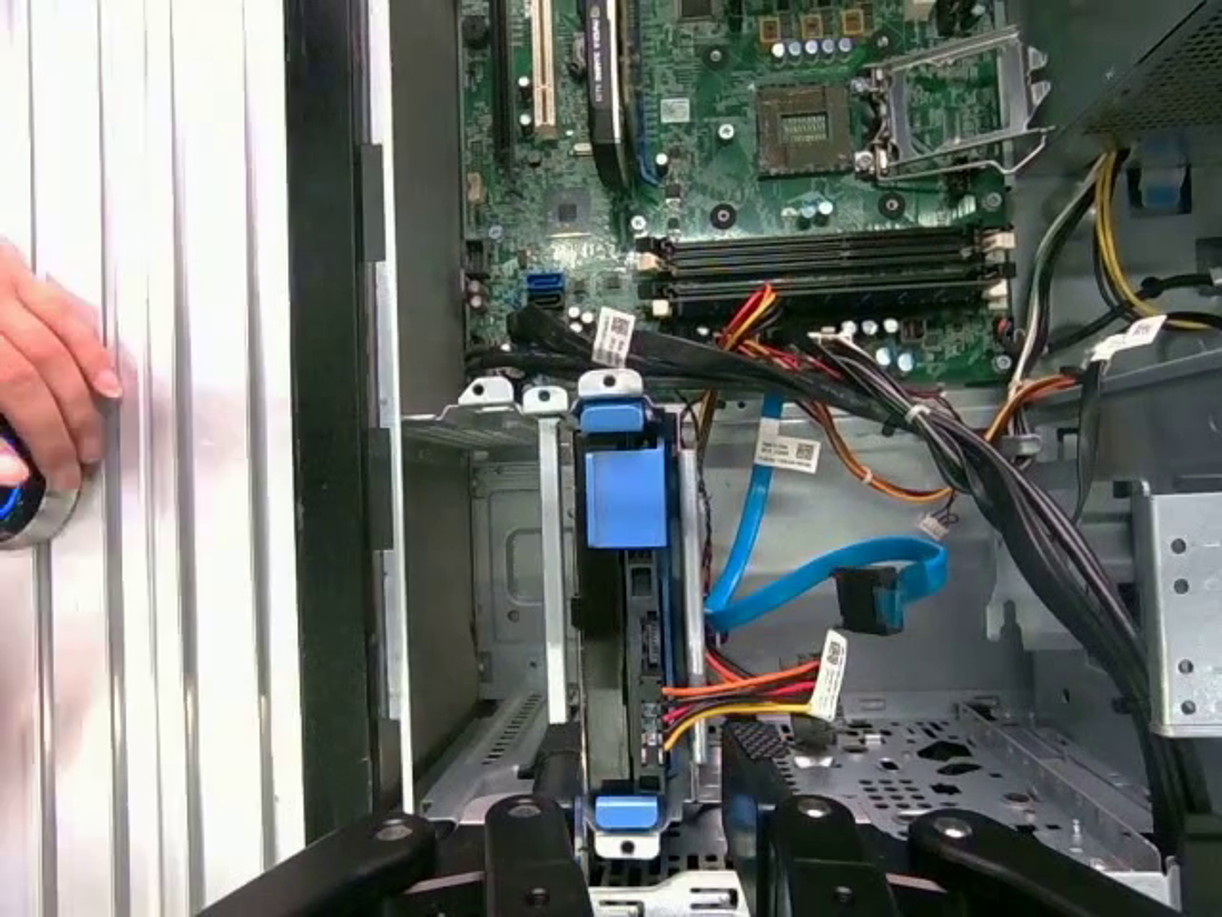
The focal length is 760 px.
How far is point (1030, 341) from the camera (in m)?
0.320
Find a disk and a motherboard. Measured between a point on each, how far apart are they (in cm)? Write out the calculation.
Disk: at (640, 616), depth ~ 20.6 cm
Motherboard: at (802, 172), depth ~ 33.8 cm
Difference across the image ~ 18.9 cm
Depth difference = 33.8 - 20.6 = 13.2 cm
Total distance = sqrt(difference across the image**2 + depth difference**2) = sqrt(18.9**2 + 13.2**2) = 23.1 cm
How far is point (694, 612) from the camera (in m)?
0.210
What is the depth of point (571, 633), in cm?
21.1
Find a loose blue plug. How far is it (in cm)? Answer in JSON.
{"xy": [867, 602], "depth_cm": 16.0}
